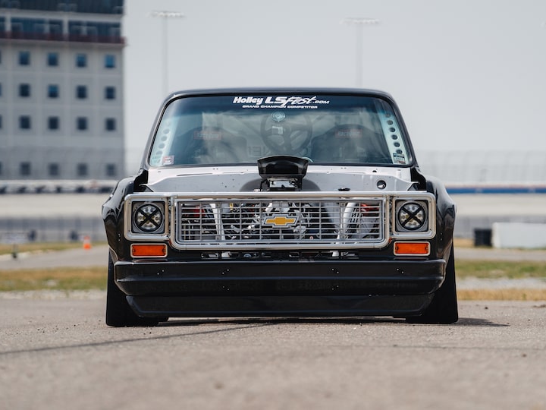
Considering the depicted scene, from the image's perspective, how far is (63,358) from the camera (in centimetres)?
585

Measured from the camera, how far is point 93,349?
6232mm

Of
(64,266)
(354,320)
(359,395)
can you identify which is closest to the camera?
(359,395)

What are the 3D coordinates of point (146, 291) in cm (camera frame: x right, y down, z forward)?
(-87, 60, 738)

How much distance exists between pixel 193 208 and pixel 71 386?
2672 millimetres

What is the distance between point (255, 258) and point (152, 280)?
0.72m

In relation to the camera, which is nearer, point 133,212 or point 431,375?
point 431,375

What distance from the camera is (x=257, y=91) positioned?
8665 millimetres

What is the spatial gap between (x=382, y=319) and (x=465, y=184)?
180ft

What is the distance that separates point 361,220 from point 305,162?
606 mm

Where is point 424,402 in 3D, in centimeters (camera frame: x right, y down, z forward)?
(63, 82, 445)

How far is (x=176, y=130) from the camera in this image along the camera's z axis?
27.8ft

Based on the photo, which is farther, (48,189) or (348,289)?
(48,189)

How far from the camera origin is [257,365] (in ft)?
17.7

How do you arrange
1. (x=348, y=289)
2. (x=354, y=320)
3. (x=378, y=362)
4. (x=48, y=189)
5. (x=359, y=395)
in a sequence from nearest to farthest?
(x=359, y=395) → (x=378, y=362) → (x=348, y=289) → (x=354, y=320) → (x=48, y=189)

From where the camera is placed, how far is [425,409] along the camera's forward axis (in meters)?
4.30

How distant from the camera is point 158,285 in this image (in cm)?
735

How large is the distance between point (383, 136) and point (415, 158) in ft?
1.19

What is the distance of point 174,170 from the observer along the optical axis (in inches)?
316

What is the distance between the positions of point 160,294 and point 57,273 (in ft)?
66.3

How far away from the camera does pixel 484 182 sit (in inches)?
2437

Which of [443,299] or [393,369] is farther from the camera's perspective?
[443,299]

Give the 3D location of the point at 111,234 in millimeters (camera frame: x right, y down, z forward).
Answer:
(-1131, 209, 7517)
